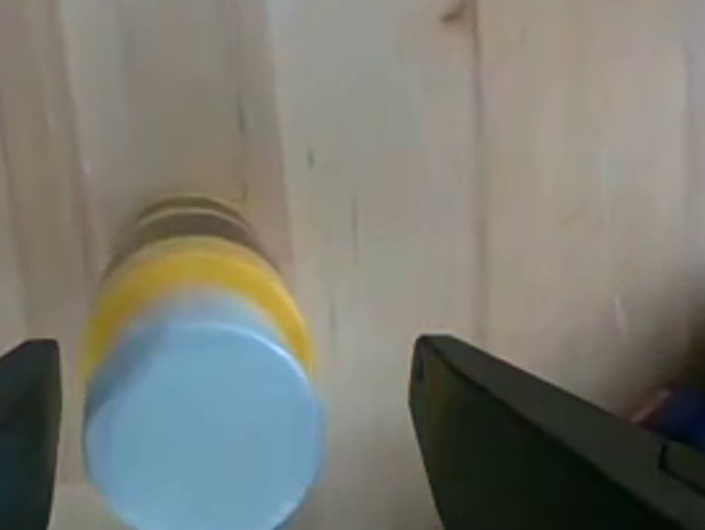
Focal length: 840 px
How far does the camera sit from the table near column 1, row 89? Measure in metres.
Answer: 0.171 metres
How far does the camera sit from the small yellow paint bottle near column 202, row 389? Measure in metres.
Answer: 0.091 metres
How far does the camera sit from the point at column 311, row 63? Measure in metres.
Answer: 0.184 metres
How far does the camera sit from the point at column 11, row 104? Measure in metres.
Answer: 0.172 metres
How far does the camera sit from the point at column 3, row 65? Measure in metres.
Answer: 0.170 metres
How far does the camera sit from the point at column 535, row 169? Measure in metres.
Answer: 0.200 metres
What is the Euclidean distance between the small yellow paint bottle near column 202, row 389 and the table near column 1, row 89? Measure in metres.
Answer: 0.112 metres
